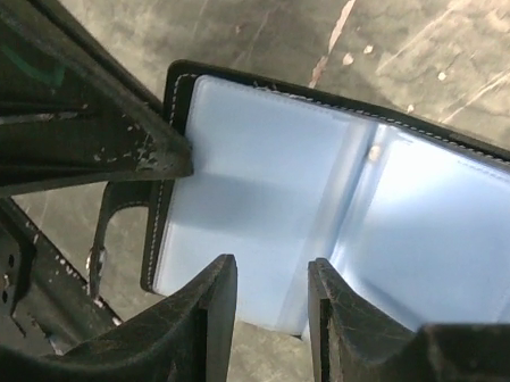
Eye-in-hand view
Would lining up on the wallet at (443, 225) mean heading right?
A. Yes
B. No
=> A
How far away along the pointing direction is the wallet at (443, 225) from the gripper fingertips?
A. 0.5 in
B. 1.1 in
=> A
